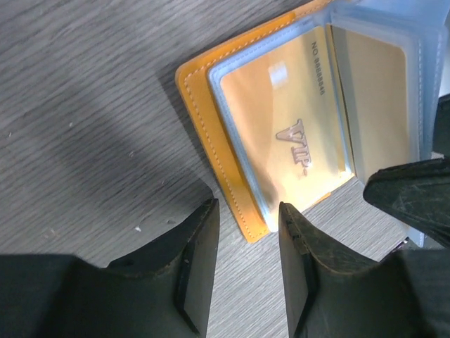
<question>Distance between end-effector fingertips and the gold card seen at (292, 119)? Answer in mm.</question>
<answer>48</answer>
